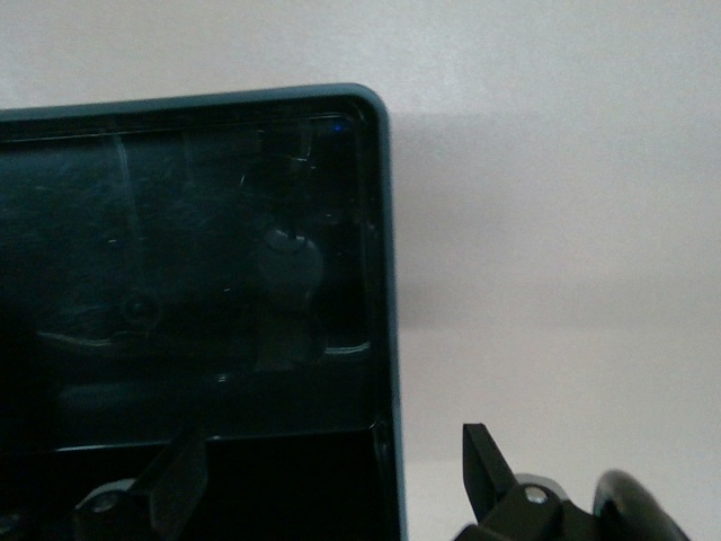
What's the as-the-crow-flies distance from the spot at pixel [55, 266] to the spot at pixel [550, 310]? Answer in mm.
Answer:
I'd say 327 millimetres.
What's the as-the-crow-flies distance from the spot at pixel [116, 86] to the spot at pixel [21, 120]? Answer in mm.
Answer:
I'd say 82 millimetres.
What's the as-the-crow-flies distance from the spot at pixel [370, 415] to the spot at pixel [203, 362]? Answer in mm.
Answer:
I'd say 126 millimetres.
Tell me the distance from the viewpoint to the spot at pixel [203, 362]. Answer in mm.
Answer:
Somewhere near 304 millimetres.
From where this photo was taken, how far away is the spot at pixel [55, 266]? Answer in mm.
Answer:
277 millimetres from the camera.
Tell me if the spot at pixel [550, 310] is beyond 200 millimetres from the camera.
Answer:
yes
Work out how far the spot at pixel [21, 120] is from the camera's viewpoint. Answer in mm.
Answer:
172 millimetres from the camera.
